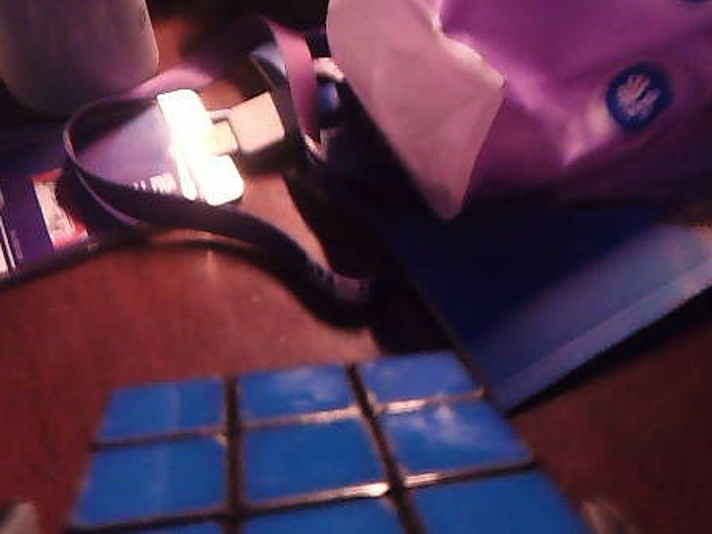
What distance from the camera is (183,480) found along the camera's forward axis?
91 millimetres

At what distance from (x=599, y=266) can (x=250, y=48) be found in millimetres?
180

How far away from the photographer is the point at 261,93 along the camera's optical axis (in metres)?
0.32

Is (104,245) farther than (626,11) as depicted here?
Yes

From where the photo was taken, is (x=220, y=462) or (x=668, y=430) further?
(x=668, y=430)

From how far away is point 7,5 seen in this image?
10.37 inches

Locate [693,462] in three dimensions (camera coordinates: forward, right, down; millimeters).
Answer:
(227, 105, 61)

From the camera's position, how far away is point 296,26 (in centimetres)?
33.3

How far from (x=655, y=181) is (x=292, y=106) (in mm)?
144

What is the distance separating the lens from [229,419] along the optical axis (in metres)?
0.10

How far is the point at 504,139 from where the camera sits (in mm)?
219

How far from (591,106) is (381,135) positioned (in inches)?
2.96

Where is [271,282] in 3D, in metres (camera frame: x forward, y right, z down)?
(0.264, -0.031, 0.005)

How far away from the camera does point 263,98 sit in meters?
0.30

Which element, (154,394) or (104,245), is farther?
(104,245)

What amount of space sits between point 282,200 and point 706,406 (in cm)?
16.7

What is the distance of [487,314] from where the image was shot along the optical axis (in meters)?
0.25
